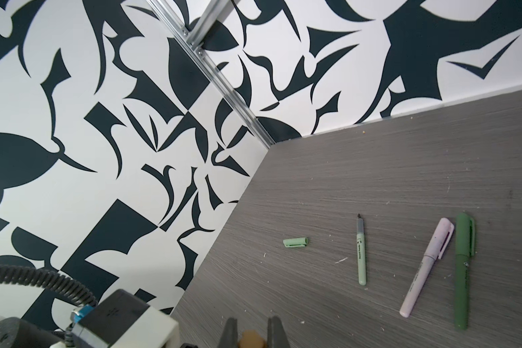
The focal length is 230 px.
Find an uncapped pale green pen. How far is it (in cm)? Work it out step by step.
Position in the image: (361, 254)
Edges: (359, 214), (363, 285)
Span in pixels = √((363 - 359)² + (285 - 214)²) = 71 px
Actual span ≈ 11.8 cm
Depth = focal length × actual span / span in pixels = 230 × 11.8 / 71 = 38.2 cm
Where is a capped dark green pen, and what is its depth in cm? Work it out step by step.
Position in the image: (463, 272)
Edges: (463, 329), (466, 213)
Span in pixels = √((466 - 463)² + (329 - 213)²) = 116 px
Actual span ≈ 13.5 cm
Depth = focal length × actual span / span in pixels = 230 × 13.5 / 116 = 26.8 cm
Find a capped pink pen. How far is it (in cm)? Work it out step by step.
Position in the image: (426, 268)
Edges: (404, 317), (449, 220)
Span in pixels = √((449 - 404)² + (317 - 220)²) = 107 px
Actual span ≈ 13.7 cm
Depth = focal length × actual span / span in pixels = 230 × 13.7 / 107 = 29.4 cm
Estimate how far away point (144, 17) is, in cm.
64.2
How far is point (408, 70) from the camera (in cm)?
45.2
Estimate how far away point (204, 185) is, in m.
0.77
